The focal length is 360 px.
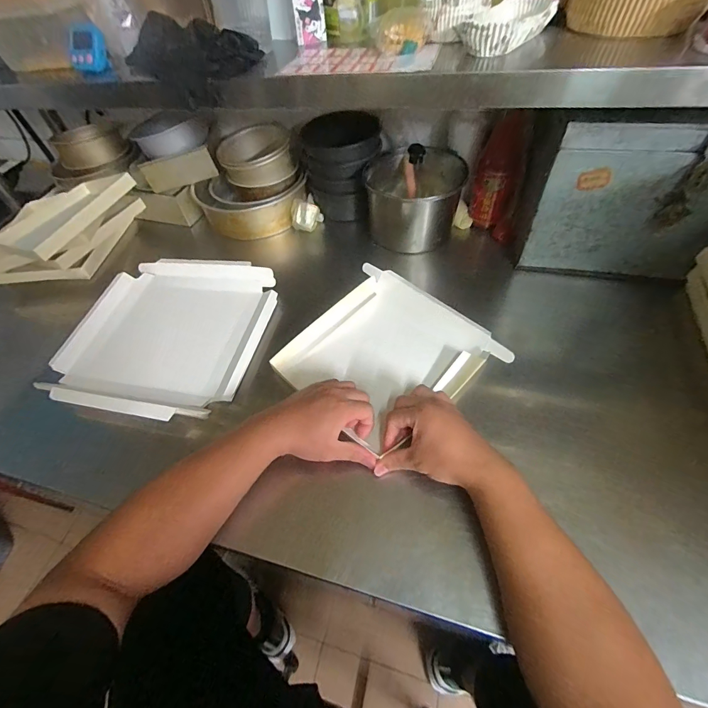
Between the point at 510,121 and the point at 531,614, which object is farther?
the point at 510,121

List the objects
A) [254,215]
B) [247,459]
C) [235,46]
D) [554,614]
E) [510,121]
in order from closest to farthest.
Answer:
[554,614], [247,459], [235,46], [510,121], [254,215]

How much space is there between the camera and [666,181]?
19.63 inches

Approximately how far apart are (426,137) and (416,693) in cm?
127.9

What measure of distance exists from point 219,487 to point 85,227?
560 mm

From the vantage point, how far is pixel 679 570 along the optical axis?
0.402 m

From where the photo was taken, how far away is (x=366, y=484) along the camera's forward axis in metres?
0.458

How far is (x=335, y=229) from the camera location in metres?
0.801

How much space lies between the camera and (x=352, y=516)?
44.7 centimetres

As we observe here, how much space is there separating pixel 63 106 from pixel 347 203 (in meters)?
0.731

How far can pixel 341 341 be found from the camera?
580mm

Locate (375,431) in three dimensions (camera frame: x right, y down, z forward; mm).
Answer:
(29, 106, 515)

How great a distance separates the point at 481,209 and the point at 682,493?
0.528m

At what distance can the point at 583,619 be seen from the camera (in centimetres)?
32.2

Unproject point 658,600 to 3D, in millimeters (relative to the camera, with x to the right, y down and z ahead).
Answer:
(306, 247, 393)

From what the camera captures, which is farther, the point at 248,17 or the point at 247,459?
the point at 248,17

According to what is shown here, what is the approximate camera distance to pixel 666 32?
0.422m

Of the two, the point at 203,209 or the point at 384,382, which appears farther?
the point at 203,209

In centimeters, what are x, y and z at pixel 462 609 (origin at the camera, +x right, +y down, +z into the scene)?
(11.0, 26.2, 39.3)

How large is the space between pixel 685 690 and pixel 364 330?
0.506m

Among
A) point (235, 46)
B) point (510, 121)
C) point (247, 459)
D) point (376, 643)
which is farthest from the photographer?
point (376, 643)

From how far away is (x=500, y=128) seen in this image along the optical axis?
608 millimetres

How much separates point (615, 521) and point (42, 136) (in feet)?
4.776
